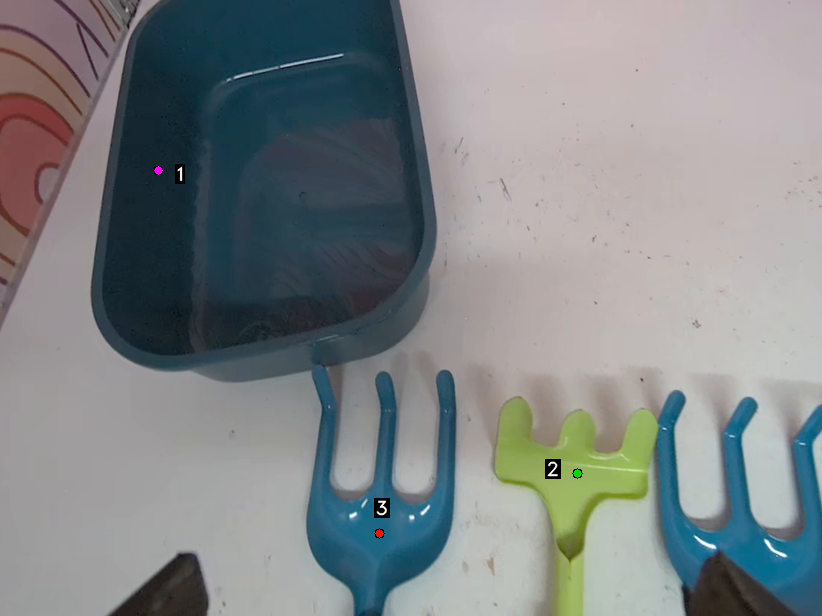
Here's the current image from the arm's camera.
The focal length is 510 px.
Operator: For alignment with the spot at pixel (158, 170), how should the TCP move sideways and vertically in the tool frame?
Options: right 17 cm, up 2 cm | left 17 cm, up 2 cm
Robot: left 17 cm, up 2 cm
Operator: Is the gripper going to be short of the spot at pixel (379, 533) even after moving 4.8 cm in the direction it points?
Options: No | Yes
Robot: Yes
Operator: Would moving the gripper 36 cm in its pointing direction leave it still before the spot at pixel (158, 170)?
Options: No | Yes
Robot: No
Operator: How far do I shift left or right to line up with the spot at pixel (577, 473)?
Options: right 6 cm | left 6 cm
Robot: right 6 cm
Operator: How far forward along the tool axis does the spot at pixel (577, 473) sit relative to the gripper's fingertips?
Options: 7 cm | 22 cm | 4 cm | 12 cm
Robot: 12 cm
